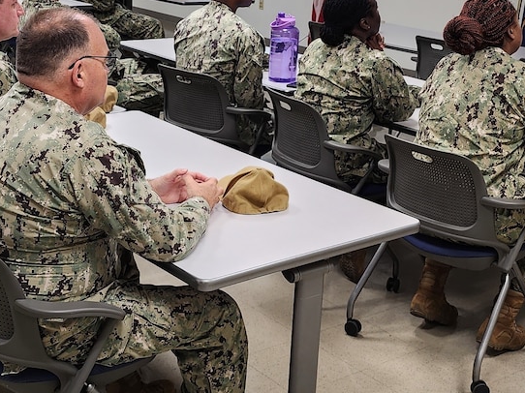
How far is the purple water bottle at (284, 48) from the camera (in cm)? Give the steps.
Edge pixels: (285, 13), (281, 83)
Real size ≈ 35.8 cm
Size in the image = √((285 - 281)² + (83 - 13)²) = 70 px
Focal length ≈ 890 px
Distance from the camera = focal length · real size / size in the image = 890 · 35.8 / 70 = 455.2 cm
